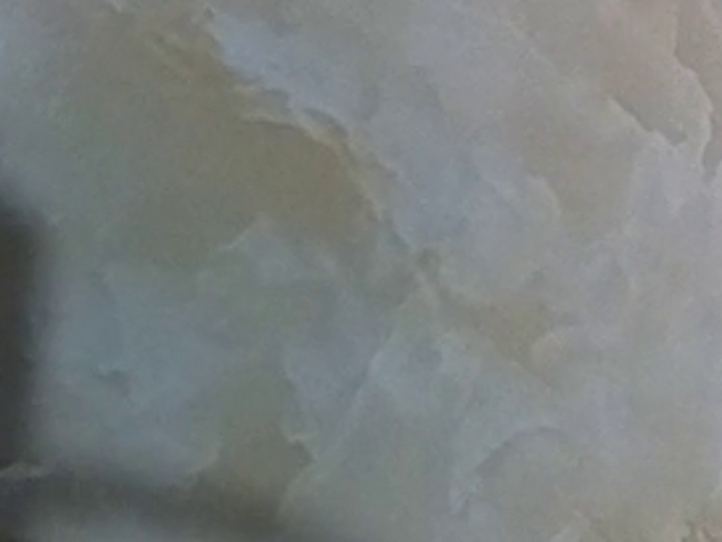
(1) Is the spot at pixel (239, 294) further away from the camera than the spot at pixel (612, 112)?
Solution: no
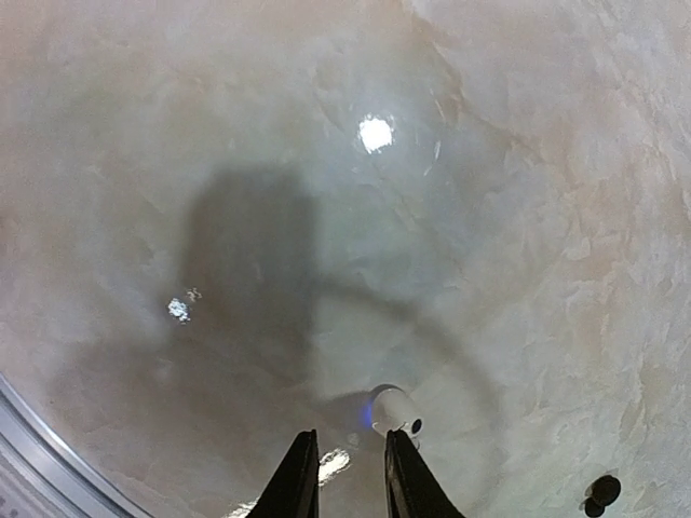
(2) Is the spot at pixel (428, 487) further away from the camera than the spot at pixel (276, 222)?
Solution: no
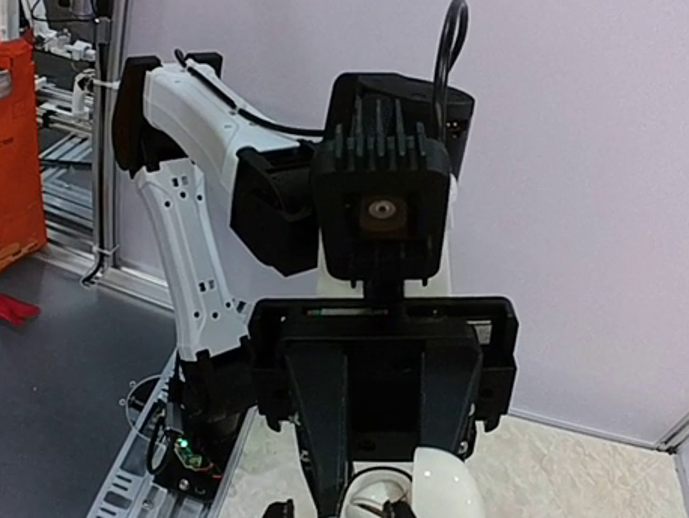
(3) Is the spot at pixel (173, 103) further away from the camera than the spot at pixel (366, 502)?
Solution: yes
